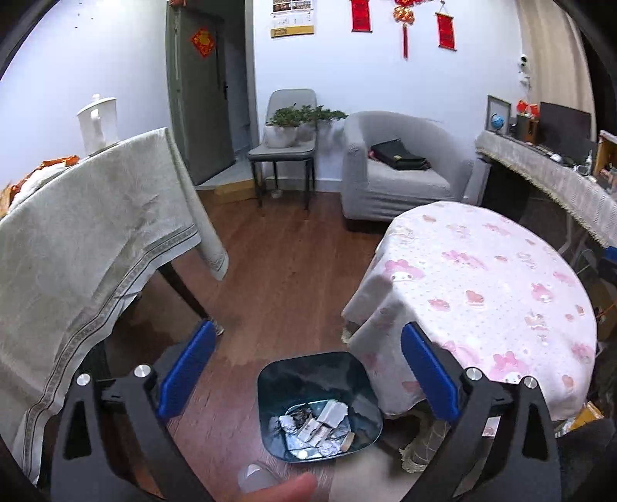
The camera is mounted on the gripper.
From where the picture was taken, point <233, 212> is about 161.0 centimetres away.
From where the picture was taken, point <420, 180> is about 108.5 centimetres away.
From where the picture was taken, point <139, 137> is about 33.1 centimetres away.
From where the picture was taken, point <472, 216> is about 44.0 centimetres away.
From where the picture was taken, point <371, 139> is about 138.1 centimetres away.
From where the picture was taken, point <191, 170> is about 205.6 centimetres away.
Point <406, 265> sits 31.8 centimetres from the camera.
